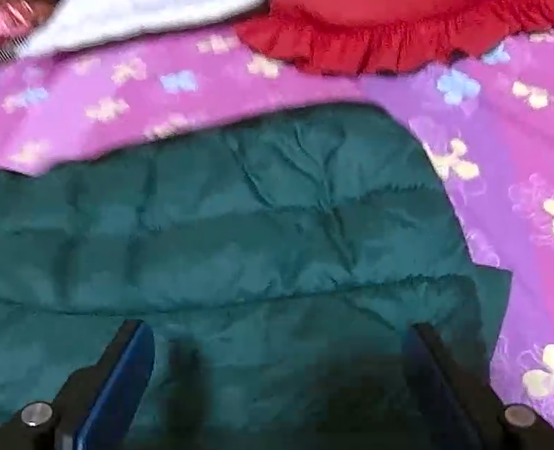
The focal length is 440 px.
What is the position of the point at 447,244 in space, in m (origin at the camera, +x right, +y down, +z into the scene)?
(0.065, 0.008, 0.156)

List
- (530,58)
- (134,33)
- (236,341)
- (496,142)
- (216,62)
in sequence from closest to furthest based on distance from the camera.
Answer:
1. (236,341)
2. (496,142)
3. (530,58)
4. (216,62)
5. (134,33)

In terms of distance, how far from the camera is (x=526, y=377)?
0.181 metres

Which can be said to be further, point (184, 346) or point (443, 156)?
point (443, 156)

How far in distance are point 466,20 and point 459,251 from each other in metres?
0.312

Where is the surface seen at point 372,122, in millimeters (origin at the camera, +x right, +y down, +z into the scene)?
(43, -45, 186)

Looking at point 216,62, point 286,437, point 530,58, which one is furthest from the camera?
point 216,62

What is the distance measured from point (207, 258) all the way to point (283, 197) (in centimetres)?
4.0

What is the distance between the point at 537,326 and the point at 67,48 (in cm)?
63.1

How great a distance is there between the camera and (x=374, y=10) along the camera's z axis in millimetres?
357

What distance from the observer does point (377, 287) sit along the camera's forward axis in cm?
14.7

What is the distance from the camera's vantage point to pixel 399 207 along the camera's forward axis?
164 millimetres

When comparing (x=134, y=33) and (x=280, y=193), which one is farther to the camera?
(x=134, y=33)

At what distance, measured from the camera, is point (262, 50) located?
16.17 inches

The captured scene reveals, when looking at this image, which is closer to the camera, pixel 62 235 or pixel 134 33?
pixel 62 235

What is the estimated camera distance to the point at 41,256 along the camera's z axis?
16.8 centimetres

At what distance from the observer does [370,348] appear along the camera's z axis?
0.134 m

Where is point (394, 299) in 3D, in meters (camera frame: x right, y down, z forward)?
(0.040, 0.025, 0.143)

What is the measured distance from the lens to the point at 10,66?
56.5 cm

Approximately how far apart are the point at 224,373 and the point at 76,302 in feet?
0.216

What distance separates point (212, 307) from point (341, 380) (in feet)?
0.171

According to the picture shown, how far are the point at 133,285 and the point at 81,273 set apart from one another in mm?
25

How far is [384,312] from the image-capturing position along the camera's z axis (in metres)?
0.141
